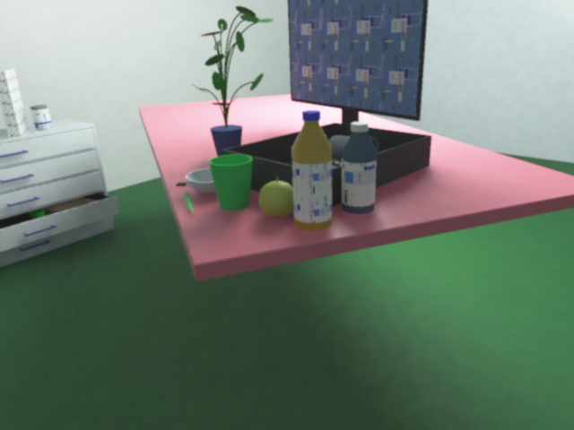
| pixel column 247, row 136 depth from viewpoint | 1.5 m. |
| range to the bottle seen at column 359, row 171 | 0.8 m. |
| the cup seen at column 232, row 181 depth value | 0.9 m. |
